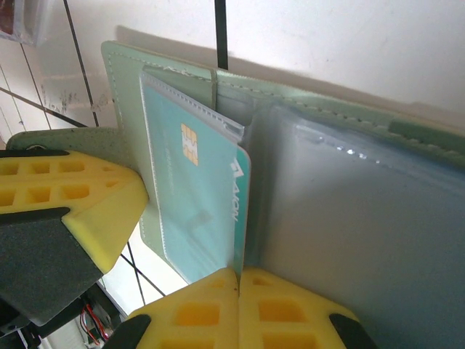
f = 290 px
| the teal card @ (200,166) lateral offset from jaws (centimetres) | left: 1 |
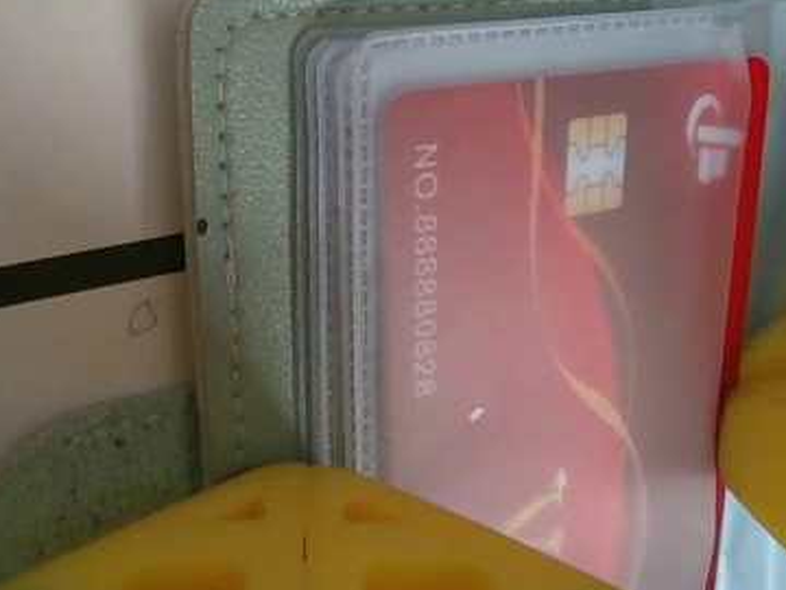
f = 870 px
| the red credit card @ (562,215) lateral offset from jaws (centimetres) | right: 3 |
